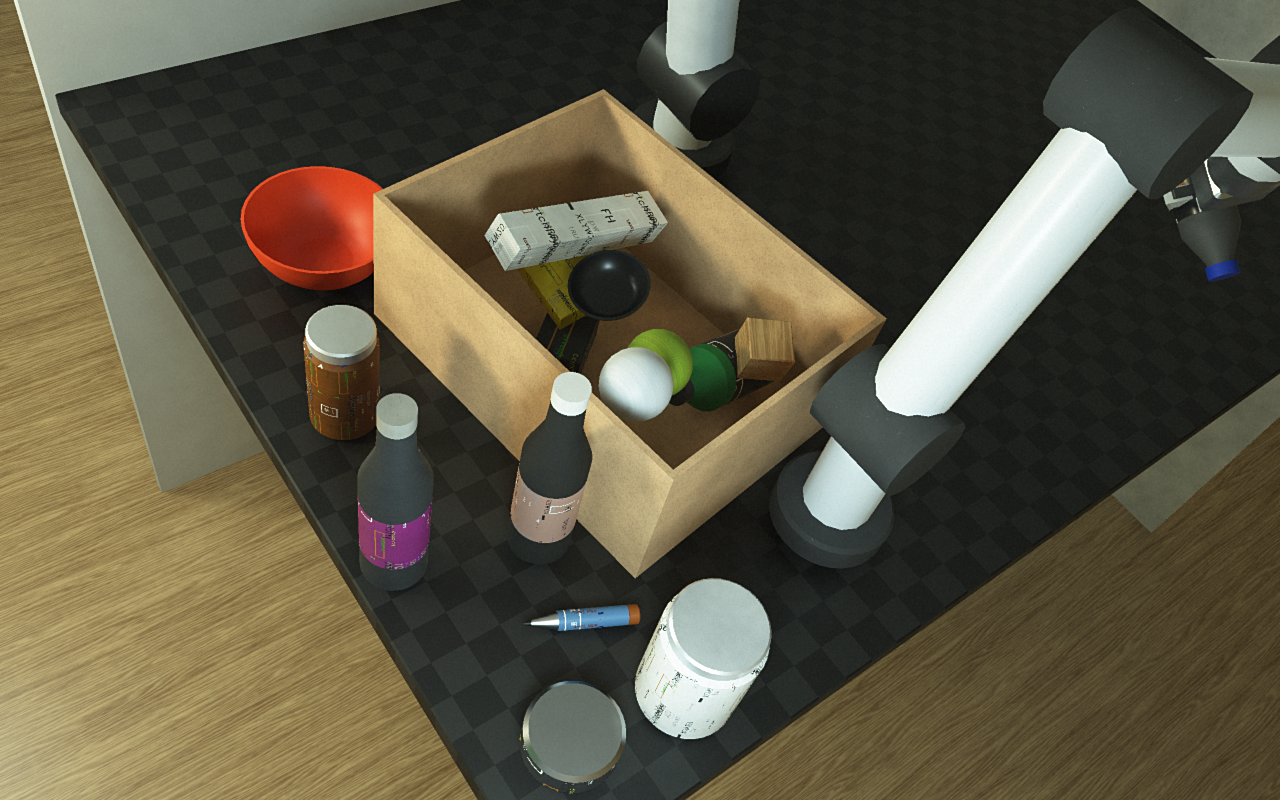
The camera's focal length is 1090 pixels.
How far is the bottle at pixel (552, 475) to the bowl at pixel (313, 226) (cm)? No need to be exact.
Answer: 49
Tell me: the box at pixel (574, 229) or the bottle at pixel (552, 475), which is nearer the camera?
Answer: bottle
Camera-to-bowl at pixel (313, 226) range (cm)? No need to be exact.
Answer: 119
